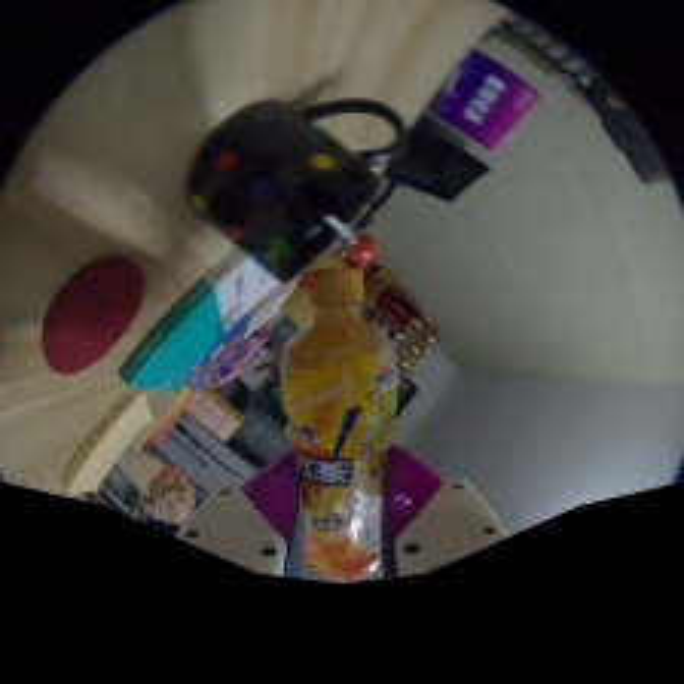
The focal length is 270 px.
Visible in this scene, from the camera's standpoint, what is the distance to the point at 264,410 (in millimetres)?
3378

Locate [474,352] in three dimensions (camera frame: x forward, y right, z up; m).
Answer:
(3.098, 1.678, -0.148)

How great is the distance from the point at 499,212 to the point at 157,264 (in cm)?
186.6

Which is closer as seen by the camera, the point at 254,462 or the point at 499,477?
the point at 499,477

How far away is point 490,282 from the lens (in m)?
1.99

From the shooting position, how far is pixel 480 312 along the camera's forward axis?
7.917 ft

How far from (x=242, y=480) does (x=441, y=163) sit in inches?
165.21

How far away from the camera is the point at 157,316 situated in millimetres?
200

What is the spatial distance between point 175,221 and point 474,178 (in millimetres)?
1521

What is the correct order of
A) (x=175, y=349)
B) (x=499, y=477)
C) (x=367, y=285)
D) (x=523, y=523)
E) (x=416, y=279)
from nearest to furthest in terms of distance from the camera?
(x=175, y=349)
(x=523, y=523)
(x=499, y=477)
(x=416, y=279)
(x=367, y=285)

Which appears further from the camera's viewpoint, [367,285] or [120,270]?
[367,285]

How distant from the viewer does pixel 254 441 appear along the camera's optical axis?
11.039 feet

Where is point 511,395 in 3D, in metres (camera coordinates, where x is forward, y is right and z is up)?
(2.515, 1.894, -0.610)

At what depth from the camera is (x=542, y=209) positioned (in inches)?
42.40

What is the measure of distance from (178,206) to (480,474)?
2.89 m

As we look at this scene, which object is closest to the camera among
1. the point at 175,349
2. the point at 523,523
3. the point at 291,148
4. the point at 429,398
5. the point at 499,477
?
the point at 291,148

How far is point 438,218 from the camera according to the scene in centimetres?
187.6

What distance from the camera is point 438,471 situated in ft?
8.83

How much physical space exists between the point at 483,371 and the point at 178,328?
3655 millimetres

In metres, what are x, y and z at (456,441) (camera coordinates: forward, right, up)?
(2.802, 1.350, -1.185)

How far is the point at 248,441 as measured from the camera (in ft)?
10.99

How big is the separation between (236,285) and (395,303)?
3.12 meters

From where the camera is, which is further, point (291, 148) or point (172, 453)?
point (172, 453)
